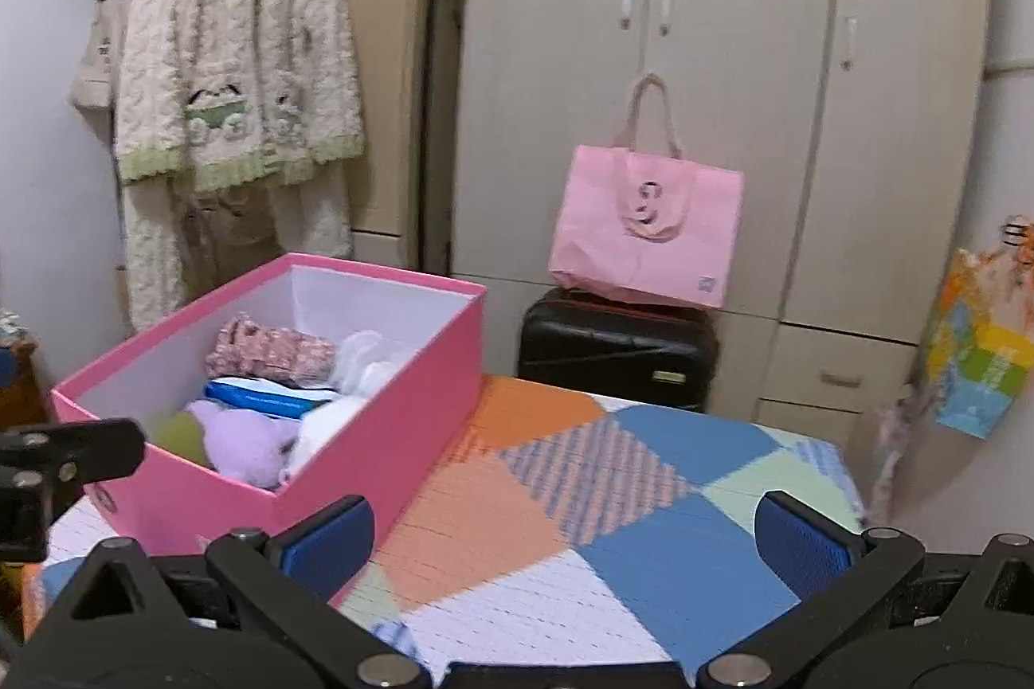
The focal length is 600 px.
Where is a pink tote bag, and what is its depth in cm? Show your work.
Position in the image: (648, 228)
Endpoints: (569, 174), (739, 208)
Apparent size = sqrt((739 - 569)^2 + (208 - 174)^2) = 173 px
Real size: about 31.6 cm
Distance from the camera = focal length * real size / apparent size = 600 * 31.6 / 173 = 109.6 cm
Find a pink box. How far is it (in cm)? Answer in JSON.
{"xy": [174, 504], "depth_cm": 26.7}
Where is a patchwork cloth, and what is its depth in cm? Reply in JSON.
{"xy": [577, 530], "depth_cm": 40.1}
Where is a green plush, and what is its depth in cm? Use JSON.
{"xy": [179, 432], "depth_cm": 37.3}
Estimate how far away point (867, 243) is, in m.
1.09
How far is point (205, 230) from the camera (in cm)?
140.1
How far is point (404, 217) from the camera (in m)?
1.35
